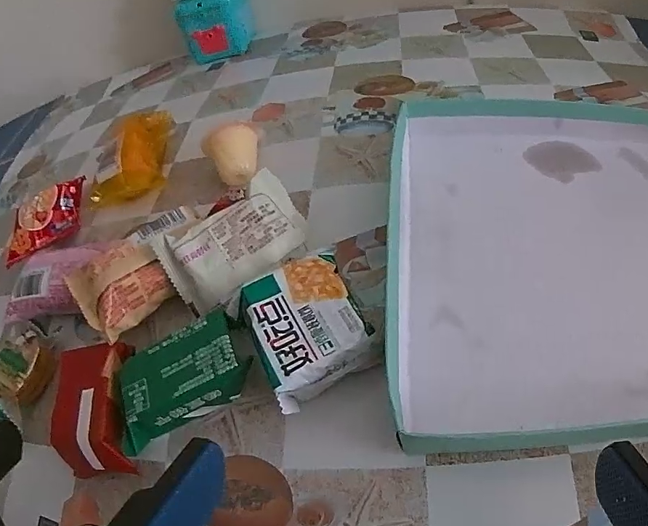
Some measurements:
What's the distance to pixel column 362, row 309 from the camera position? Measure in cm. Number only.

23.6

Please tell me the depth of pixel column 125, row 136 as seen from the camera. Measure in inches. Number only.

13.4

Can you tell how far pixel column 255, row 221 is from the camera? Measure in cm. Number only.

24.6

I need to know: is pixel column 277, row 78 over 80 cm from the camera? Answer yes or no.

No

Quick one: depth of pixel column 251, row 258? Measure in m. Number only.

0.243

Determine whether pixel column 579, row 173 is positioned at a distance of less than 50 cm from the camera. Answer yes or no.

Yes

